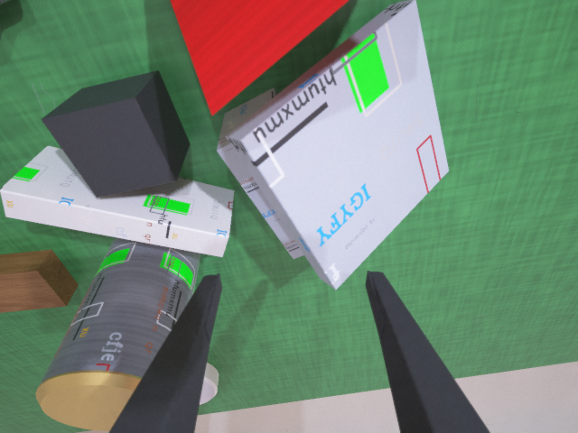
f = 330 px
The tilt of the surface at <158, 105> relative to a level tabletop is 90 deg.
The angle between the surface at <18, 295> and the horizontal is 0 deg.
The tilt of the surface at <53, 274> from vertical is 0 deg.
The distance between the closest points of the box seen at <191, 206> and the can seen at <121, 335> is 2 cm.
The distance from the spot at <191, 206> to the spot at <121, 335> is 8 cm.
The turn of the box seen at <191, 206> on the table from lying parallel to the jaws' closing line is 21 deg.
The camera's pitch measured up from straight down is 39 deg.
